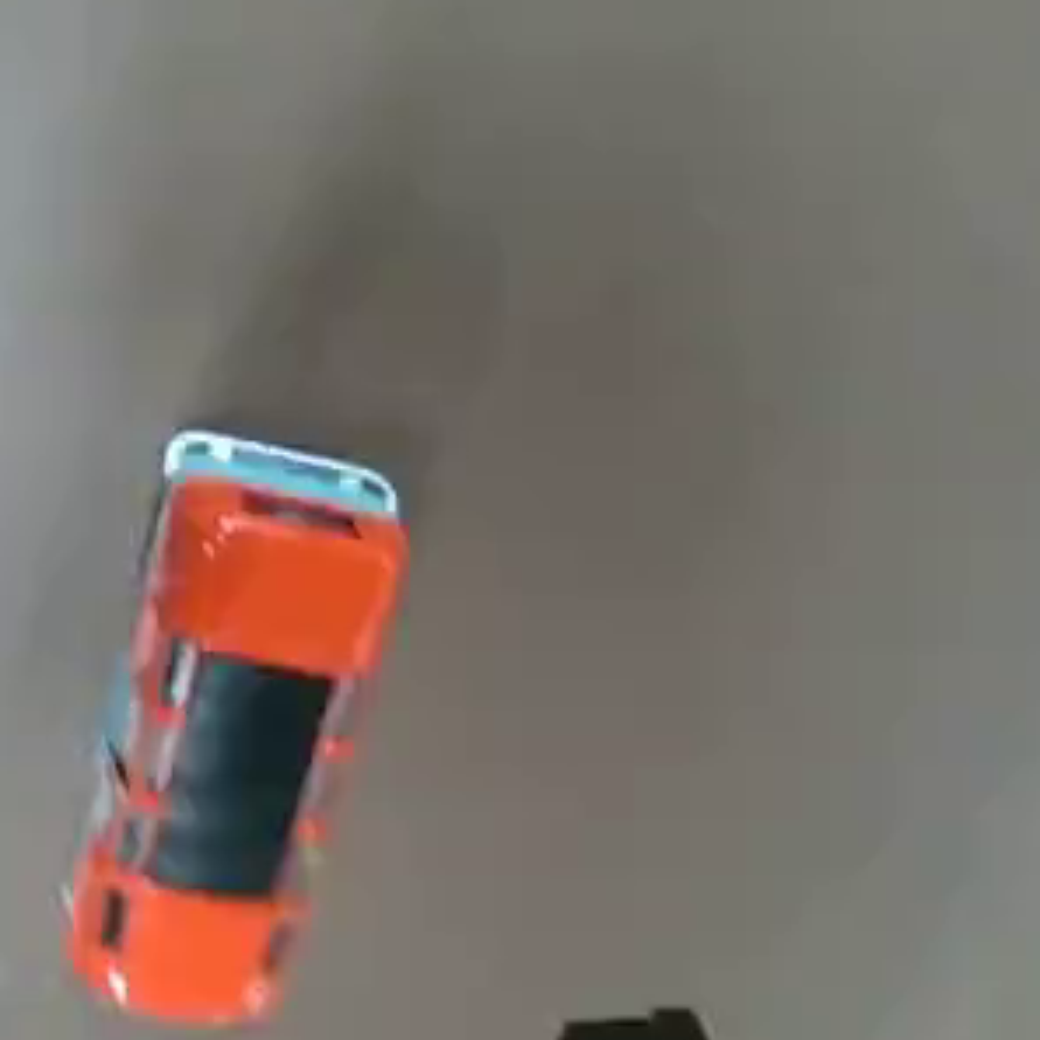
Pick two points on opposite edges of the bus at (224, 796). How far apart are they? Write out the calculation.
Real span ~ 12.2 cm
Opposite edges: (177, 1020), (297, 451)
Apparent span = sqrt((297 - 177)**2 + (1020 - 451)**2) = 582 px
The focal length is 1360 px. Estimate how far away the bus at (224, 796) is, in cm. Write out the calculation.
Distance from the camera = focal length * real span / apparent span = 1360 * 12.2 / 582 = 28.5 cm
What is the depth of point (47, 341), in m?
0.286
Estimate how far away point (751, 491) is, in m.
0.321
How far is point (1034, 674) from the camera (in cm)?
34.9
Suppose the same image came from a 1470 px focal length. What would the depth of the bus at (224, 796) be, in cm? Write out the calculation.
Distance from the camera = focal length * real span / apparent span = 1470 * 12.2 / 582 = 30.8 cm
